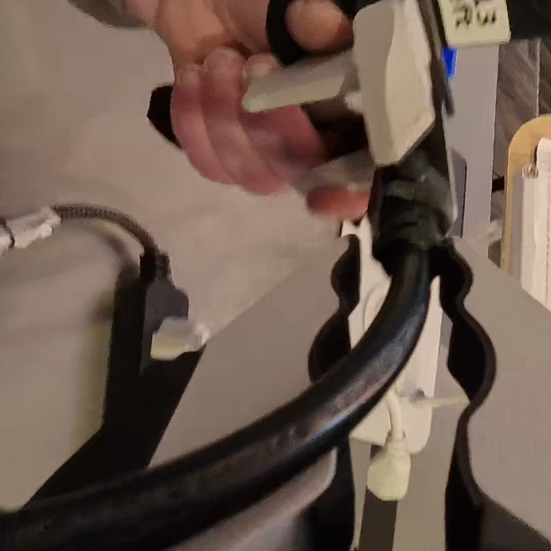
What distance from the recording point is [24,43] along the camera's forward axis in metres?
0.38

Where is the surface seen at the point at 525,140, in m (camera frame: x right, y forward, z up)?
(0.215, 0.449, 0.115)

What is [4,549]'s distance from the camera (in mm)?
63

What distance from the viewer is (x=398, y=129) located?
14.3 cm

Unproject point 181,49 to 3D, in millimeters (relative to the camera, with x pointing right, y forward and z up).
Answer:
(-35, 261, 96)

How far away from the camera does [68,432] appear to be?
355 millimetres

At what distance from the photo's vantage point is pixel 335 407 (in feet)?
0.26

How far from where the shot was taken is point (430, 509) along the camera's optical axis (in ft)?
1.79

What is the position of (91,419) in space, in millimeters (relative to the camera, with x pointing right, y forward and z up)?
(-102, 363, -87)

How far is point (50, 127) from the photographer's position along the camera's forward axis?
38.4 cm

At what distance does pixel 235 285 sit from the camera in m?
0.45

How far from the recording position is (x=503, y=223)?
0.43 m
